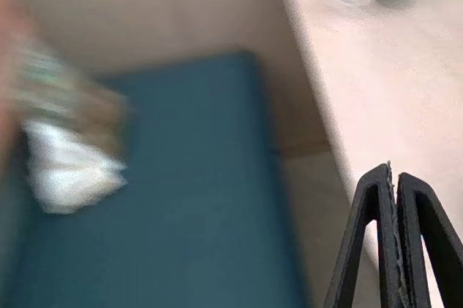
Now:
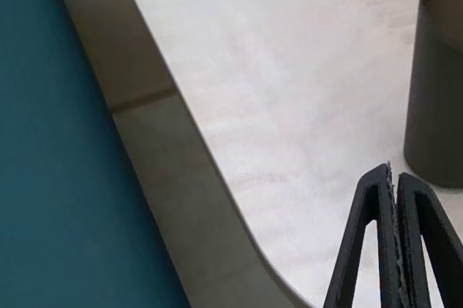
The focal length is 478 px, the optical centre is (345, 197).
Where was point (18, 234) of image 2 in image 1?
[209, 236]
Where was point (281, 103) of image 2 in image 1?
[400, 168]
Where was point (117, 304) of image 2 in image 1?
[265, 295]
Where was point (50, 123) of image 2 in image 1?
[240, 163]
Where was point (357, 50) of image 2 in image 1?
[459, 139]
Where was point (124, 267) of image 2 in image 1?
[274, 271]
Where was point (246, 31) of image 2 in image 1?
[387, 119]
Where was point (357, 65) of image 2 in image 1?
[456, 149]
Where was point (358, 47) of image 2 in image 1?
[460, 137]
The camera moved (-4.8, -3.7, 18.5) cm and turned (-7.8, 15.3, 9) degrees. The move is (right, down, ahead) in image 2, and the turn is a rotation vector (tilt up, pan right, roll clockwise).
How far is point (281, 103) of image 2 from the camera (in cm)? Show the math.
Match in image 1: (400, 168)
Lens distortion: small
With the camera's turn undone = (400, 168) rotated by (7.8, -15.3, -9) degrees = (261, 103)
Parallax in x = 261 - 281 = -20 px
Pixels from centre = 261 - 345 = -84 px
Depth = (focal length * move right - pixels from centre * move ahead) / parallax = (478 * (-4.8) - (-84) * 18.5) / (-20) = (-2294.4 - (-1554)) / (-20) = -740.4 / (-20) = 37.0 cm
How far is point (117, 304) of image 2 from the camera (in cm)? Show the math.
Match in image 1: (265, 295)
Lens distortion: small
With the camera's turn undone = (265, 295) rotated by (7.8, -15.3, -9) degrees = (141, 256)
Parallax in y = 256 - 304 = -48 px
Pixels from centre = 256 - 197 = 59 px
Depth = (focal length * move down - pixels from centre * move ahead) / parallax = (478 * (-3.7) - 59 * 18.5) / (-48) = (-1768.6 - 1091.5) / (-48) = -2860.1 / (-48) = 59.6 cm
